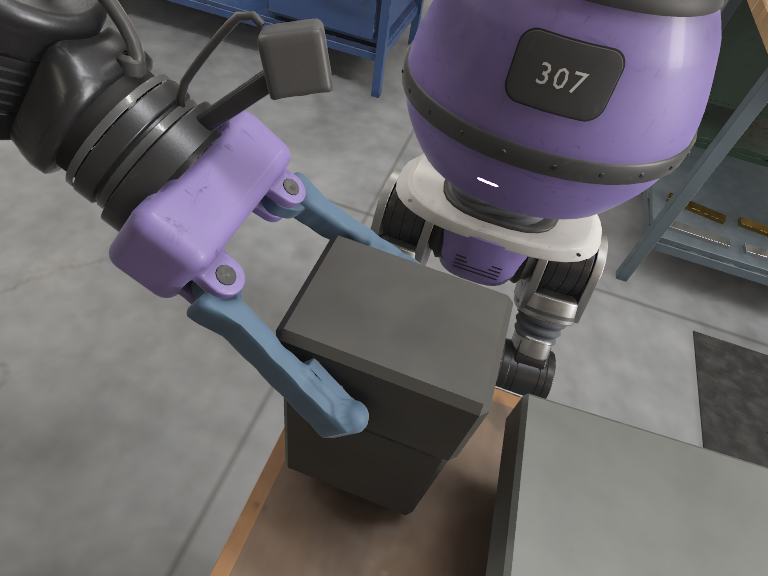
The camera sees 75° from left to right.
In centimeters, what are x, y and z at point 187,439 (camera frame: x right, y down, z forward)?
(-49.8, 38.4, 126.5)

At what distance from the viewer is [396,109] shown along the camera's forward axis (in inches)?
92.18

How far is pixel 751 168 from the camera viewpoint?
1991 mm

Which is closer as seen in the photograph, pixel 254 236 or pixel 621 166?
pixel 621 166

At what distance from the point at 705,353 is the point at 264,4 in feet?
7.756

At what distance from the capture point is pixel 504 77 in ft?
1.895

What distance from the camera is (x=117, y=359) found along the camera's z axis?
54.24 inches

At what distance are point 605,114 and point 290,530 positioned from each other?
1.754ft

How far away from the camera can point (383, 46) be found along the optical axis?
7.190 ft

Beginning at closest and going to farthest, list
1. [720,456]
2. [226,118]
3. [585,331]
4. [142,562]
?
[226,118]
[720,456]
[142,562]
[585,331]

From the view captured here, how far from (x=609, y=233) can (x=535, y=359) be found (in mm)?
1153

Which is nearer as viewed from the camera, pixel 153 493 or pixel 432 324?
pixel 432 324

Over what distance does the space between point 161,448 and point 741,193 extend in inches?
84.01

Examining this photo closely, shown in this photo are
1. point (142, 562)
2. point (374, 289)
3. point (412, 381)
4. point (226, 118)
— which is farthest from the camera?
point (142, 562)

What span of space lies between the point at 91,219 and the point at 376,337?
1.771 m

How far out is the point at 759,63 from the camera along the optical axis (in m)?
1.876

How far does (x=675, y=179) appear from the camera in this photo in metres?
1.876

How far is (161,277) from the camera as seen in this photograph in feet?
0.684

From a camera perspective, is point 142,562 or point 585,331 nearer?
point 142,562

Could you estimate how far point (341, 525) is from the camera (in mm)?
368

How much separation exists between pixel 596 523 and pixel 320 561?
0.628 ft

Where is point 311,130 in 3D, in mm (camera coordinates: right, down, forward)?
(-313, -680, 2154)

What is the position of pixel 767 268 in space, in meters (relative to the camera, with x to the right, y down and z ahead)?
(1.246, -0.063, 1.622)
